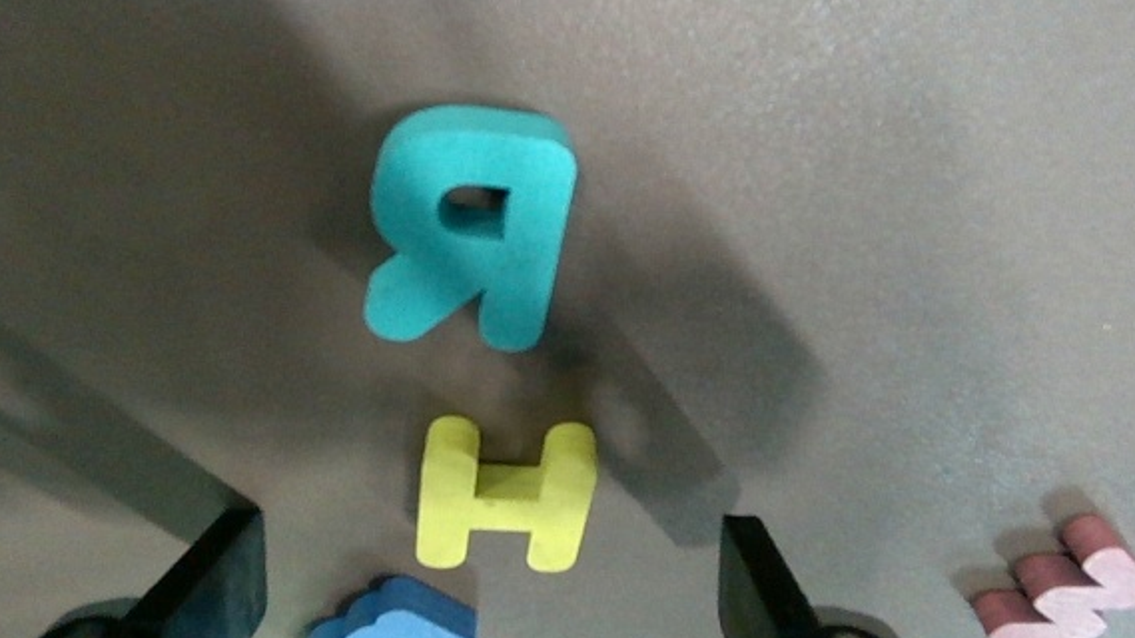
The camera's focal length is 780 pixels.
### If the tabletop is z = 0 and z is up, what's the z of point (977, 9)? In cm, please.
0.0

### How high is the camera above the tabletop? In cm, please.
9.5

